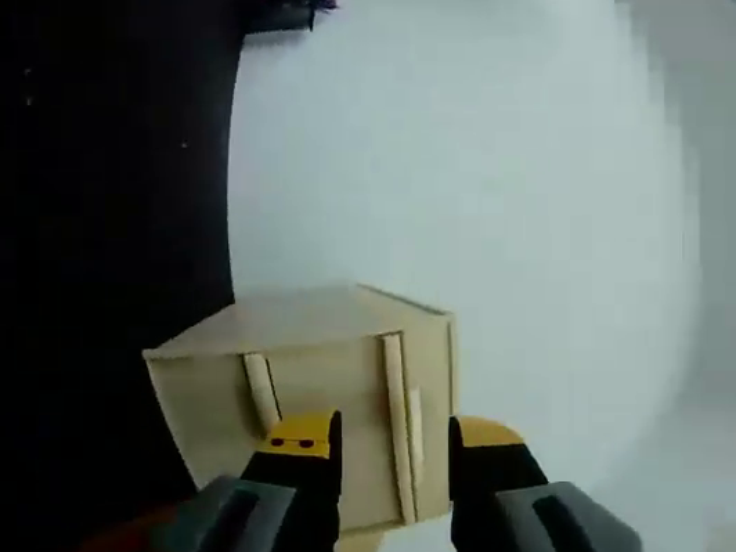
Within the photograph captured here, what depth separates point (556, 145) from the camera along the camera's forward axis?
39.6 cm

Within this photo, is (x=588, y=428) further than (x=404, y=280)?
Yes

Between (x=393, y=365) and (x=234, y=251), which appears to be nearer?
(x=393, y=365)

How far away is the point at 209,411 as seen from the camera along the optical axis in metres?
0.106

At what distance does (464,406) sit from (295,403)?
33.2cm

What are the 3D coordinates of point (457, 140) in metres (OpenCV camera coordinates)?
(0.117, -0.185, 0.354)

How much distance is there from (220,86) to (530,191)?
0.436 meters

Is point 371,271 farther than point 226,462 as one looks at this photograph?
Yes

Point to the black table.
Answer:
[103,227]

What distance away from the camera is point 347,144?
324 millimetres

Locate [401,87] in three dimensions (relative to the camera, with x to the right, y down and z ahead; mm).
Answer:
(39, -253, 334)

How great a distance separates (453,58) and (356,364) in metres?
0.457

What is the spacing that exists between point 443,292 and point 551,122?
37.4cm

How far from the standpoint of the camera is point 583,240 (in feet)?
1.362

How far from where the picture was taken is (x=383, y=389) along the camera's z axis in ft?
0.400

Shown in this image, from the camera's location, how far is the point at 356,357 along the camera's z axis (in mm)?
118

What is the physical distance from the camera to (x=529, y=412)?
0.400m

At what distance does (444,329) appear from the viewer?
12.7 cm

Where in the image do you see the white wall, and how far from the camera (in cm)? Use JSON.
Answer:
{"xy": [505, 199], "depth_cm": 37.4}
